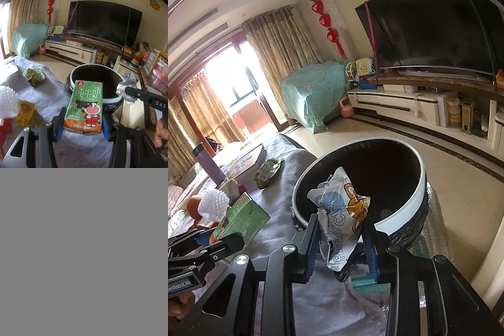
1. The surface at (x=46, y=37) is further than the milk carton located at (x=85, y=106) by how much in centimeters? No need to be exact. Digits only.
122
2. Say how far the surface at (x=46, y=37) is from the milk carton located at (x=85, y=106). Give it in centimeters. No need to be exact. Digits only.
176
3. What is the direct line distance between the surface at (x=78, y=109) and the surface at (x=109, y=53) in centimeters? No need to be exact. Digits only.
117
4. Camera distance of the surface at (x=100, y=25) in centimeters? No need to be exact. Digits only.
89
